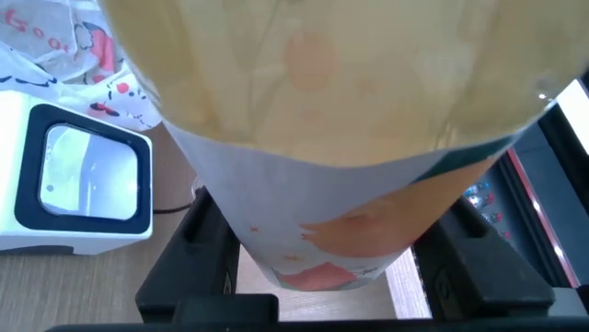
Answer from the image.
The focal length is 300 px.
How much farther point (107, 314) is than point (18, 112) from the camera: 75 mm.
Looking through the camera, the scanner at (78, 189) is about 205 mm away.
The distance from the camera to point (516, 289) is 68 mm.
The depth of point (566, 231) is 1626 mm.
